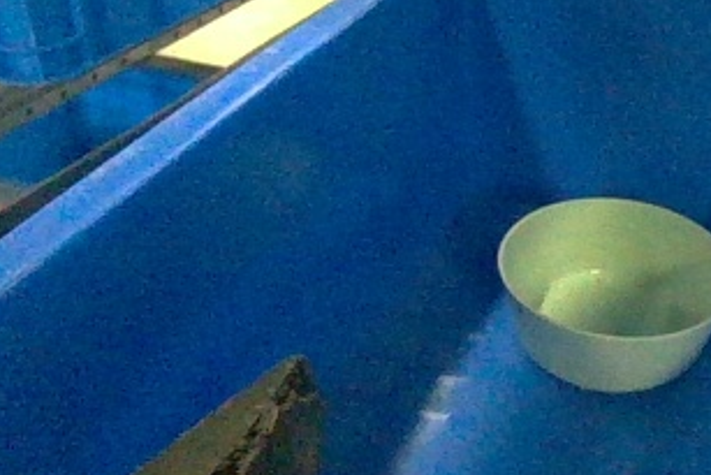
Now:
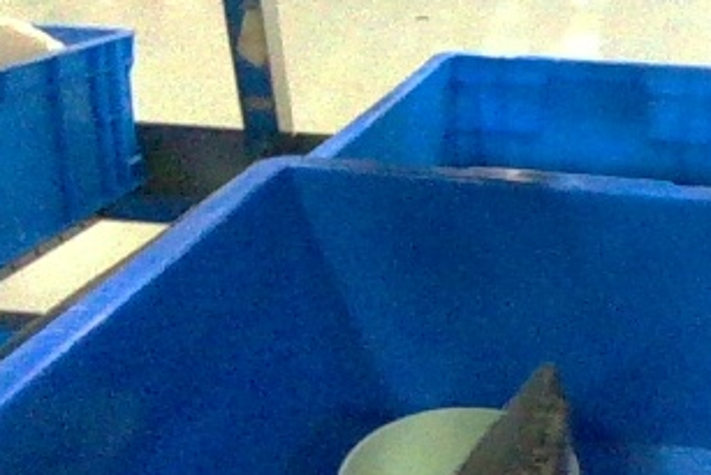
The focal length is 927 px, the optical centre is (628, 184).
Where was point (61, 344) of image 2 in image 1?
[256, 80]
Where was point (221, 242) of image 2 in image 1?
[402, 2]
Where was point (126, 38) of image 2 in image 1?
out of view
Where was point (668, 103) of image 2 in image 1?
out of view
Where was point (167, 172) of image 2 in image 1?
out of view
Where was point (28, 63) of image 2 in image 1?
out of view
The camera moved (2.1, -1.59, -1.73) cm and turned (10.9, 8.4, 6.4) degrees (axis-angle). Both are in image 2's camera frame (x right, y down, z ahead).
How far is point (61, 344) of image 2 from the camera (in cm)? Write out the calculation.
Same point in image 1: (256, 80)
Lens distortion: too large to triangulate
Depth ≈ 33.3 cm
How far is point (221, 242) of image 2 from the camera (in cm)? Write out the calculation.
Same point in image 1: (402, 2)
Lens distortion: small
Corrected for the turn = (402, 2) rotated by (-10.9, -8.4, -6.4) degrees = (247, 211)
Shift in y = 211 − 242 = -31 px
Pixels from centre = 211 − 184 = 27 px
Depth = (focal length × move down − pixels from centre × move ahead) ÷ shift = (927 × (-1.59) − 27 × (-1.73)) ÷ (-31) = (-1473.93 − (-46.71)) ÷ (-31) = -1427.22 ÷ (-31) = 46.0 cm
